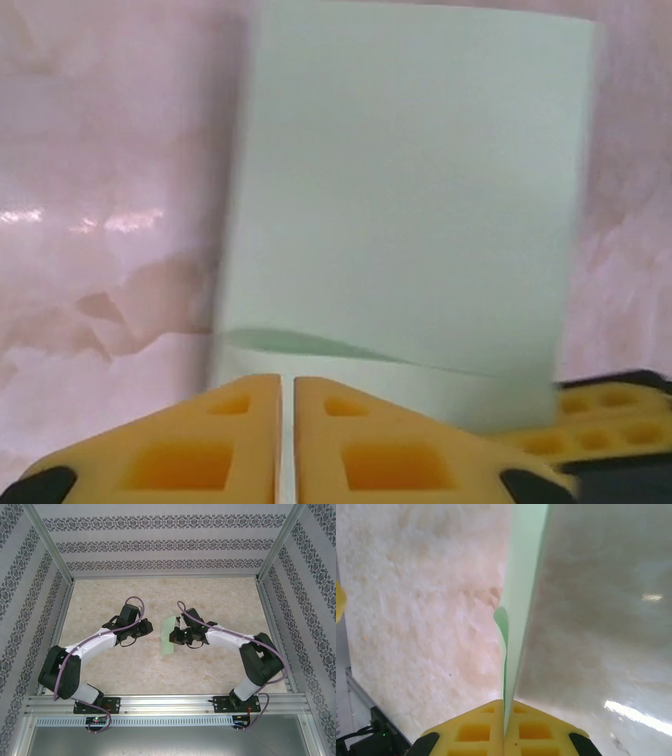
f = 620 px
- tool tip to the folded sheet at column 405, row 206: 85 mm.
